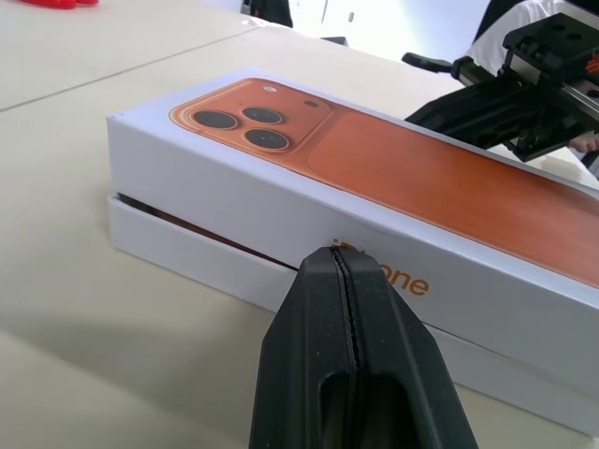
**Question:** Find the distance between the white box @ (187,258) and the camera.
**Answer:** around 12.3 cm

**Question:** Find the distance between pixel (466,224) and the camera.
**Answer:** around 10.3 cm

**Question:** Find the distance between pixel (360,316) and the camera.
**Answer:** around 6.4 cm

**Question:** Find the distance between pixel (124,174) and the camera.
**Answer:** around 11.5 cm

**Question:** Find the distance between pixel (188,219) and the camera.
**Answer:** around 11.4 cm

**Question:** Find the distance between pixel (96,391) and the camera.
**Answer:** around 9.4 cm

